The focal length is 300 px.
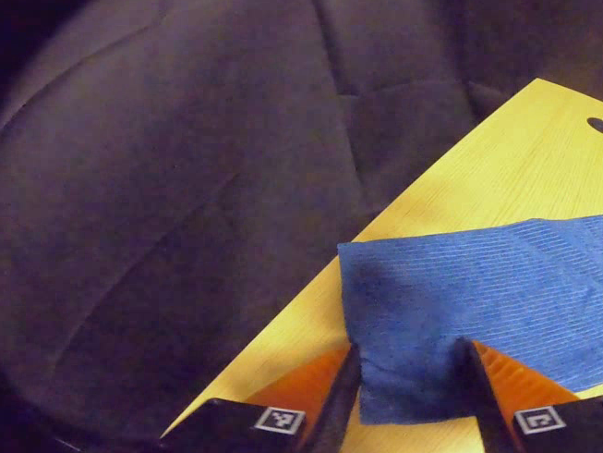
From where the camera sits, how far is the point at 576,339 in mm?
98

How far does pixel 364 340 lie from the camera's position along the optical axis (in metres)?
0.15

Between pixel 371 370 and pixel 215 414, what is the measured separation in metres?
0.09

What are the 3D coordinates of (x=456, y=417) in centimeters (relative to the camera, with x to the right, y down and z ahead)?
(6.7, 10.9, 10.3)

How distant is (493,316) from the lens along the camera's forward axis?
0.13m

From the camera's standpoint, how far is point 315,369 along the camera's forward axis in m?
0.11

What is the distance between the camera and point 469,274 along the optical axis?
6.07 inches

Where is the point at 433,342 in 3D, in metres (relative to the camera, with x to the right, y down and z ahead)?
(0.068, 0.072, 0.136)

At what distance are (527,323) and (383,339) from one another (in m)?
0.09

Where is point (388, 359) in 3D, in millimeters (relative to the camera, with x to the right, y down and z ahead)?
(42, 81, 138)

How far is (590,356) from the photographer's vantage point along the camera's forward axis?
3.44 inches

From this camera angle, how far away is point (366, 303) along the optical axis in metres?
0.17

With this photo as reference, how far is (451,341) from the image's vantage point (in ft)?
0.43

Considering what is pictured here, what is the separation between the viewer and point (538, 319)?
0.390 ft

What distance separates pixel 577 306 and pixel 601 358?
0.138 feet
